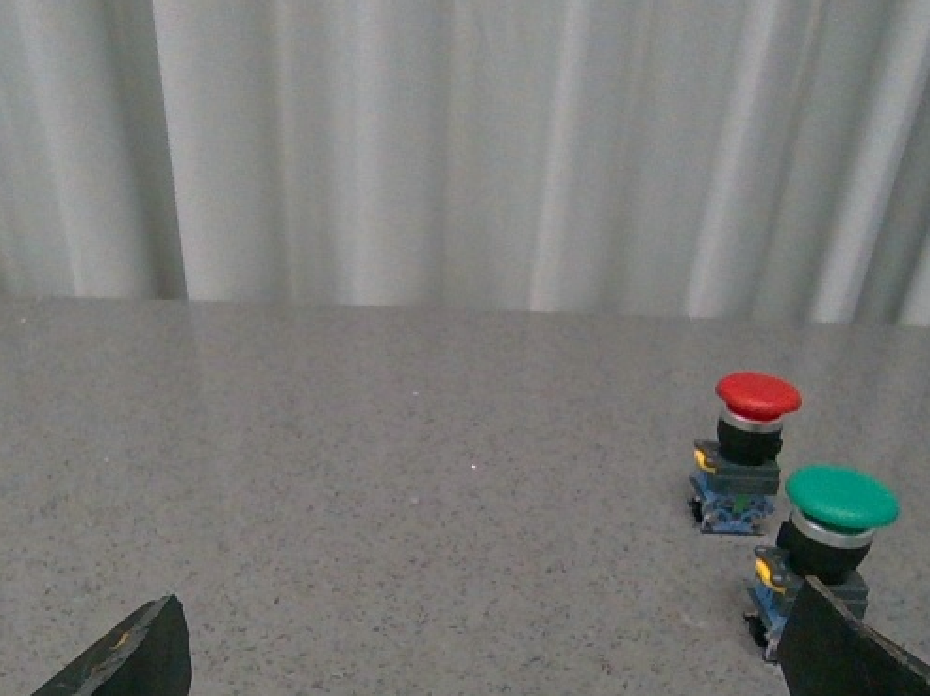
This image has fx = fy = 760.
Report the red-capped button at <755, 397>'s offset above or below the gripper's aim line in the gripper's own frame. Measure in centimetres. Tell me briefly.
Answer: Move the gripper 8.1 centimetres down.
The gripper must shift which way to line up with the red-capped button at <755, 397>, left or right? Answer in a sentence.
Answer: Aligning the TCP with the red-capped button at <755, 397> requires a shift to the right.
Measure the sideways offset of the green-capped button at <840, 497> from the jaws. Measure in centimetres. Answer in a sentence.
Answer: Seen from the wrist camera, the green-capped button at <840, 497> is offset from the fingertips by 15.2 centimetres to the right.
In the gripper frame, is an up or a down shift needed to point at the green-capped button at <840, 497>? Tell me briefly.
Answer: Shift down.
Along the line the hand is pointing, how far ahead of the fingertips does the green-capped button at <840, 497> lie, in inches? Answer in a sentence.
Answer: Along where the gripper points, the separation between its tips and the green-capped button at <840, 497> is 6.1 inches.
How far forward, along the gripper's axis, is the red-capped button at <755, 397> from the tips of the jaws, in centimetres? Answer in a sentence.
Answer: The forward distance from the fingertips along the gripper's pointing direction to the red-capped button at <755, 397> is 23.9 centimetres.
